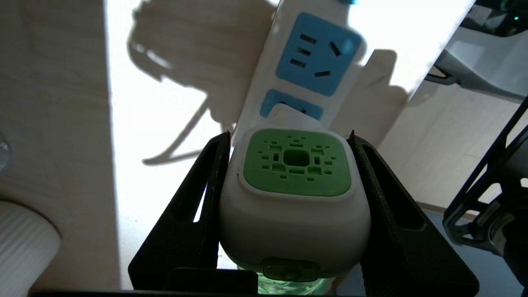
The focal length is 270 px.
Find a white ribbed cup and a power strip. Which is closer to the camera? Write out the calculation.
White ribbed cup: pixel (30, 239), depth ≈ 25.7 cm
Power strip: pixel (308, 67), depth ≈ 16.1 cm
Depths: 16.1 < 25.7
Answer: power strip
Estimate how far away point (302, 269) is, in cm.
7.6
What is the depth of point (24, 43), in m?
0.17
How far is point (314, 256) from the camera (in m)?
0.08
